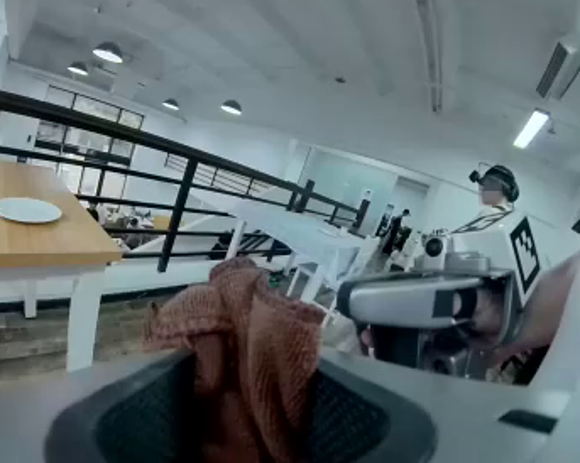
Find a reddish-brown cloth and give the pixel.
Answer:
(244, 370)

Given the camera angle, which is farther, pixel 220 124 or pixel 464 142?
pixel 220 124

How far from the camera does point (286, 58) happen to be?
4669 millimetres

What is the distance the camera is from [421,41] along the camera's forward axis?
8.811 ft

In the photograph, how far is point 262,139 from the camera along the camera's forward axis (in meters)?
6.427

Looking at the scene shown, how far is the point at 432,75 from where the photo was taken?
334.9 centimetres

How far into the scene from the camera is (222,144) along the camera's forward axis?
6789 millimetres

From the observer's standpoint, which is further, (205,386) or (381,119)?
(381,119)

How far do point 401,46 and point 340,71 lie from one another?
162.5 cm

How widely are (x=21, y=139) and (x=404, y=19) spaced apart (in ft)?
28.593

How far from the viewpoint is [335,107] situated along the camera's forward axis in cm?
554.5

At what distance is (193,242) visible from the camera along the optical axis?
1.971 meters

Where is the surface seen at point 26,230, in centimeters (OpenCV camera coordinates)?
(-48.6, 0.4, 32.2)

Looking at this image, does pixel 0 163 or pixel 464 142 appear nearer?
pixel 0 163

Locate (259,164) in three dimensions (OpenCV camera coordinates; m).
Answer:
(-0.771, -1.767, 6.560)

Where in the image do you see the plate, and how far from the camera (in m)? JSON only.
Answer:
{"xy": [27, 212], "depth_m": 0.378}

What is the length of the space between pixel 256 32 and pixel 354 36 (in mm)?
1776

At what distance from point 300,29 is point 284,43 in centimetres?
60.6

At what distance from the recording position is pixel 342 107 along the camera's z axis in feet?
17.997
